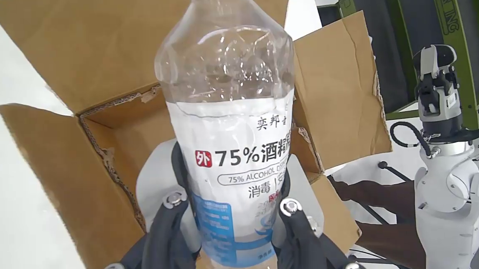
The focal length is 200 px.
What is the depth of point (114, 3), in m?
0.170
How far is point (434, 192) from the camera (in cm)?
34.9
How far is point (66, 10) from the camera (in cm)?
15.4
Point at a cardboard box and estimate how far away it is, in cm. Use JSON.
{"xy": [91, 31], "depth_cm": 17.5}
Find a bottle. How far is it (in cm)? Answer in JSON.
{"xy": [223, 66], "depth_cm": 7.2}
